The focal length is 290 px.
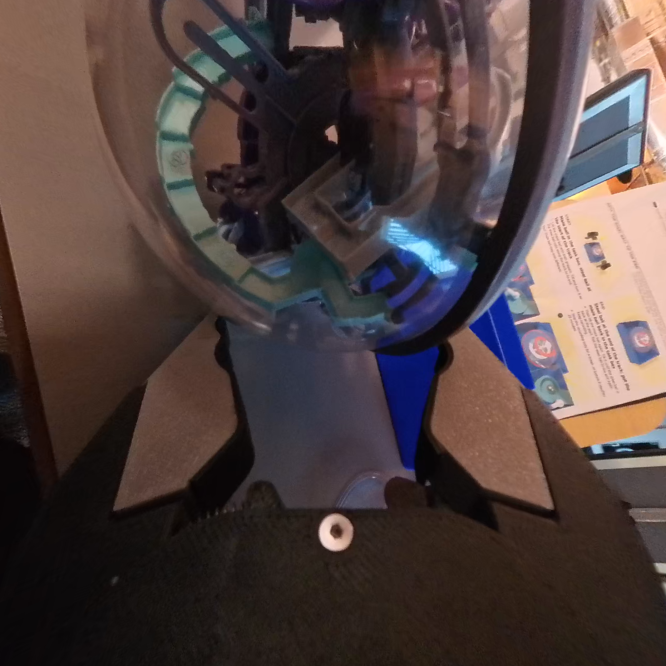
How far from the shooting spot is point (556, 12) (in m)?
0.044

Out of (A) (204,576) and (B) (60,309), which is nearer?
(A) (204,576)

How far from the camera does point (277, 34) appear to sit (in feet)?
0.233

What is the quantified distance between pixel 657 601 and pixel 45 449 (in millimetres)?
146

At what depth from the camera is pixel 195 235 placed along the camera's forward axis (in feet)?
0.284

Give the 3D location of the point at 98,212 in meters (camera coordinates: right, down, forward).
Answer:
(-0.095, -0.049, 0.118)

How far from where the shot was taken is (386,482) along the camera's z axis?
22.4 centimetres

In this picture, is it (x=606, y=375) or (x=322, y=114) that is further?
(x=606, y=375)

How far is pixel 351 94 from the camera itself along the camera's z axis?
0.229 feet

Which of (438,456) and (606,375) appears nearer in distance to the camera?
(438,456)

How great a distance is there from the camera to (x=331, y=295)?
83mm

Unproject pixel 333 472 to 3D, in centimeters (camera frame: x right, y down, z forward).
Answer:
(0.0, 8.9, 18.2)

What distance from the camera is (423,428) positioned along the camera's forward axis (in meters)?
0.073

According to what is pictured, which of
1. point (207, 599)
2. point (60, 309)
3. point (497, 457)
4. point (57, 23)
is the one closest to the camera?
point (207, 599)

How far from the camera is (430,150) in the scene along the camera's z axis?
0.064 metres

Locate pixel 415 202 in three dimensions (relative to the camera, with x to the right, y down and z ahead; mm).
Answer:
(20, -31, 68)

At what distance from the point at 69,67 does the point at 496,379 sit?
0.692ft

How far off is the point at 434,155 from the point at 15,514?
5.84 inches

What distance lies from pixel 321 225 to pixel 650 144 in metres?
6.181

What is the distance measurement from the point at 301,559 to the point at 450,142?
8.4cm

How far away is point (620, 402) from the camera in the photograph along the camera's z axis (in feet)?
1.256

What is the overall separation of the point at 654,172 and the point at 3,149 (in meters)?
6.714

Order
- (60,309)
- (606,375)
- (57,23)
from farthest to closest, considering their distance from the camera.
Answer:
1. (606,375)
2. (57,23)
3. (60,309)
